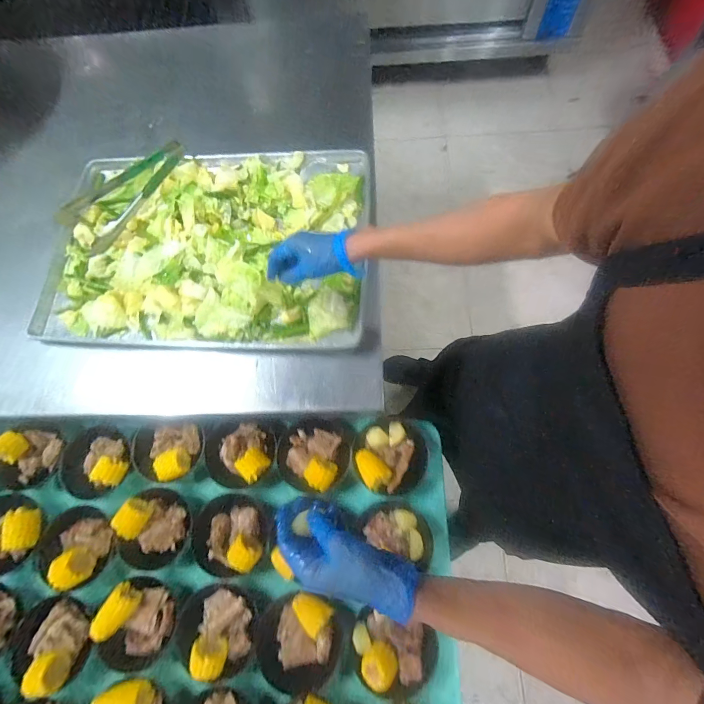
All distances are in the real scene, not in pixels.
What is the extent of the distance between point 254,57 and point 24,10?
3.747ft

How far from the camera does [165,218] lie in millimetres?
715

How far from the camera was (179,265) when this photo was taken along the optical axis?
2.284ft

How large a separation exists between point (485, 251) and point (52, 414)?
0.766 metres

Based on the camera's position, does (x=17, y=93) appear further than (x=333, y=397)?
Yes

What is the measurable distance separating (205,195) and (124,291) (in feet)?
0.813

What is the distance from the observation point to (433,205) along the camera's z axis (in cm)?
179.8

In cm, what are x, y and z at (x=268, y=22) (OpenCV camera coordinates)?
(-38.9, -154.6, 165.4)

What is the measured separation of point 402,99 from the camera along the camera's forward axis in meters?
1.916

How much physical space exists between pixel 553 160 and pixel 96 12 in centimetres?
232.4

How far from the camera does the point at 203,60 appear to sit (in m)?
1.300

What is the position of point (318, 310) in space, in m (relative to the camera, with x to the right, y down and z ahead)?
(-0.061, -0.076, 0.641)

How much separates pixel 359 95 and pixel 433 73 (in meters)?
0.414

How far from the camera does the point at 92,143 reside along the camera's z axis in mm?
1065

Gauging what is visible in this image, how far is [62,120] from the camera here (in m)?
0.959

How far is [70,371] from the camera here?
2.243ft

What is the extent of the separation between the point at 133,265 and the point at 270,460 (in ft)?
1.516

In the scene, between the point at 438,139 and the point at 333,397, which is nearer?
the point at 333,397

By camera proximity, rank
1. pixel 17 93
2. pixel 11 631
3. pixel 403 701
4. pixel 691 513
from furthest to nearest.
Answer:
pixel 17 93 > pixel 11 631 > pixel 403 701 > pixel 691 513

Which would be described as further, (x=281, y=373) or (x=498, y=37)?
(x=498, y=37)

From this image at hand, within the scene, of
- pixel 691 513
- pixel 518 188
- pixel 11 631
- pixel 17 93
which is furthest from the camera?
pixel 518 188

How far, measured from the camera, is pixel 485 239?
434 millimetres

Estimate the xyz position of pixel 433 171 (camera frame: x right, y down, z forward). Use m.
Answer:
(0.415, -0.926, 1.809)
